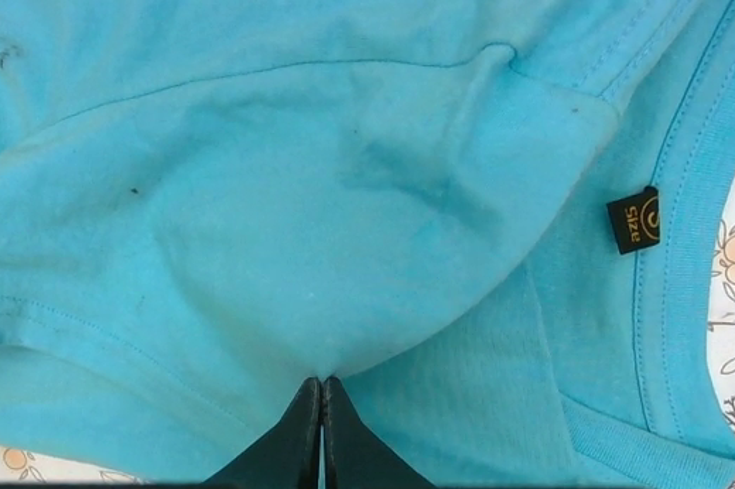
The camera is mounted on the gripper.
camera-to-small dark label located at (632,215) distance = 16.2 cm
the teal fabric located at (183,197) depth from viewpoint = 18.7 cm
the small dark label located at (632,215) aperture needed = 1.4 cm
